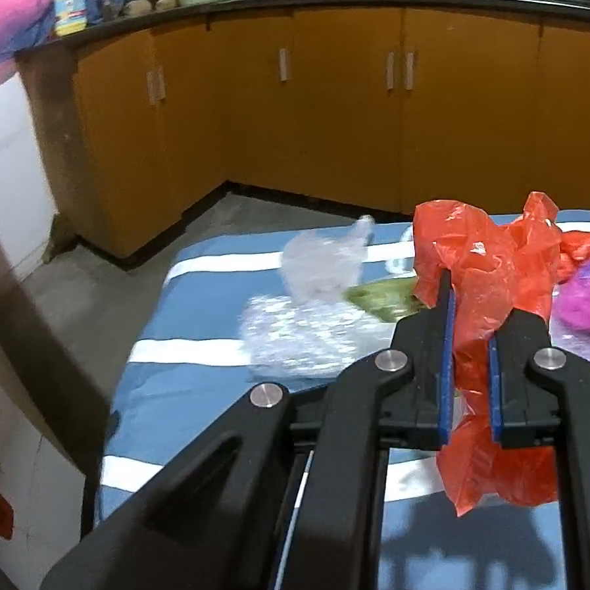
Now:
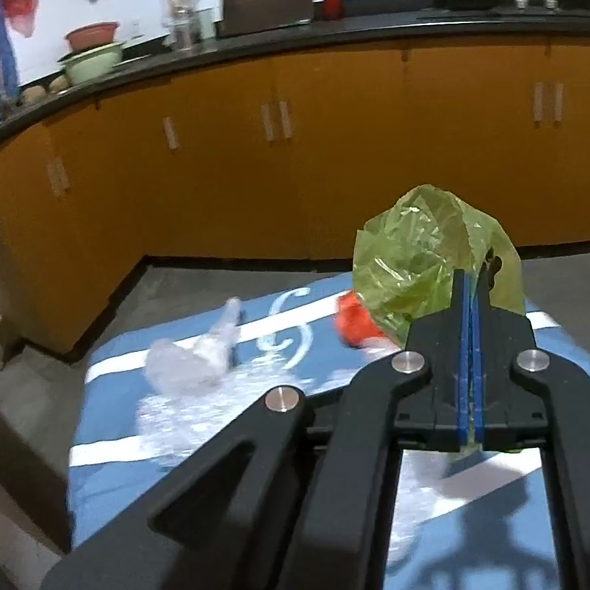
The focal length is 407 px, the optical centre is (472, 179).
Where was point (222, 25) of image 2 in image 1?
out of view
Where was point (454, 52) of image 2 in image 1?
[587, 37]
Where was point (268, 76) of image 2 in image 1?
[398, 26]
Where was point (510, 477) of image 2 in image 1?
out of view
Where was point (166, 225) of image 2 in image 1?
[257, 154]
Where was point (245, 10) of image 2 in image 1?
out of view
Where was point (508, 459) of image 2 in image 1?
out of view
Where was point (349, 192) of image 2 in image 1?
[457, 154]
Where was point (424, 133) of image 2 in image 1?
[544, 110]
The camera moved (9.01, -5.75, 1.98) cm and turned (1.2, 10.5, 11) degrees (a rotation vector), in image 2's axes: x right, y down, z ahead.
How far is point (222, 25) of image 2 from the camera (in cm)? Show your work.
Match in image 1: out of view, so can't triangulate
Depth ≈ 132.8 cm
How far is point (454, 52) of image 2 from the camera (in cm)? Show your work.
Match in image 1: (587, 37)
Lens distortion: too large to triangulate
Depth ≈ 102.2 cm
